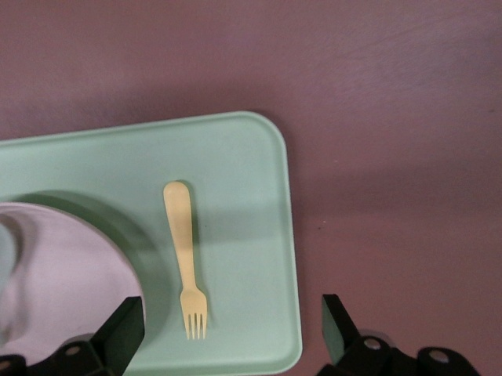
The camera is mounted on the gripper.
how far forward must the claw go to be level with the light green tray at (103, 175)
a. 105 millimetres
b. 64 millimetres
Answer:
a. 105 millimetres
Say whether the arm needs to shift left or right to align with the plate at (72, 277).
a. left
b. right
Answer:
a. left
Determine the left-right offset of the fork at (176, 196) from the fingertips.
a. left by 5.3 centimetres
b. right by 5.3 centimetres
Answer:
a. left by 5.3 centimetres
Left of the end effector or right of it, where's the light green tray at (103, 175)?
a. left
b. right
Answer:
a. left
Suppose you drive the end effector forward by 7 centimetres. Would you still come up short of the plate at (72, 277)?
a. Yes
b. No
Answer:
a. Yes
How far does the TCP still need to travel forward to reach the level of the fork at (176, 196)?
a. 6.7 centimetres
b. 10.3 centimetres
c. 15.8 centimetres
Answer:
b. 10.3 centimetres
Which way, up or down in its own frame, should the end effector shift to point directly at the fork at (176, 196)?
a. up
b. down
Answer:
a. up
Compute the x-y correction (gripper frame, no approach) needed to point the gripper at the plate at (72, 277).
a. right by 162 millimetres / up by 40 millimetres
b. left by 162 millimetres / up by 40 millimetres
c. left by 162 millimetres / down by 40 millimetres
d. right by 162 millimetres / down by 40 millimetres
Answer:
c. left by 162 millimetres / down by 40 millimetres
